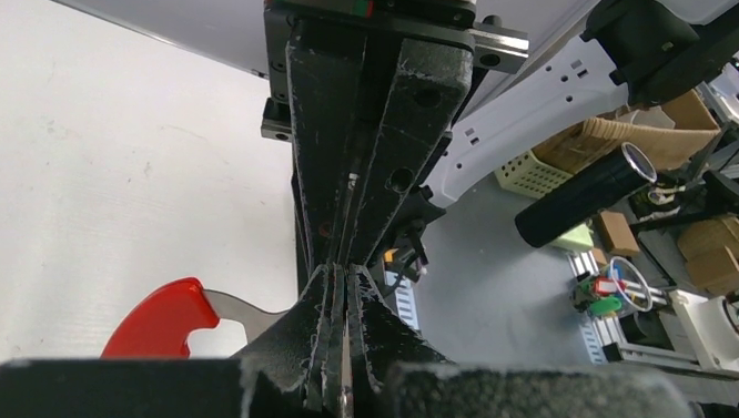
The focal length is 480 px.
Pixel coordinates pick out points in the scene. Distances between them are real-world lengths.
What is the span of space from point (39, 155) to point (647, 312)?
3.179 feet

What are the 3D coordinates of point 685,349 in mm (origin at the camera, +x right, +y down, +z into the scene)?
(586, 262, 905)

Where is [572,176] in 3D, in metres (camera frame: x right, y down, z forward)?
(0.318, -0.050, 0.769)

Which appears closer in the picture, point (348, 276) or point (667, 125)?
point (348, 276)

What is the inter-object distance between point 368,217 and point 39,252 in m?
0.351

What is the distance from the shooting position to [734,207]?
3.011 m

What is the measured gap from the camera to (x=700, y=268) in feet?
11.221

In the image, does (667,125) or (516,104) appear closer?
(516,104)

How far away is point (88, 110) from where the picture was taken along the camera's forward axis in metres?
0.484

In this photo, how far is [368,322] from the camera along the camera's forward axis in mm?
95

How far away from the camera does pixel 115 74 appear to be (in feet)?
1.731

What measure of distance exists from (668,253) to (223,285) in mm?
3763

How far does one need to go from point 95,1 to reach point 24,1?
0.077m

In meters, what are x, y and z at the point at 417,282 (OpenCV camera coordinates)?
(0.061, 0.094, 0.620)

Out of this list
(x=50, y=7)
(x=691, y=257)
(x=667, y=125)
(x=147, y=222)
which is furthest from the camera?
(x=691, y=257)

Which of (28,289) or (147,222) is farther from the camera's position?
(147,222)

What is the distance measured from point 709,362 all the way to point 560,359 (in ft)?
1.306

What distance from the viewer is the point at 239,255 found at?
49.5 cm

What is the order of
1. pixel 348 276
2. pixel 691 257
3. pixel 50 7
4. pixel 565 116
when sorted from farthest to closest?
pixel 691 257
pixel 50 7
pixel 565 116
pixel 348 276

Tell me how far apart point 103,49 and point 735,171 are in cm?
356.0

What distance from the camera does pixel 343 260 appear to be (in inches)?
6.87

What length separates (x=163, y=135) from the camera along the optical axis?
521 mm

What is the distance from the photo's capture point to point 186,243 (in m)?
0.468
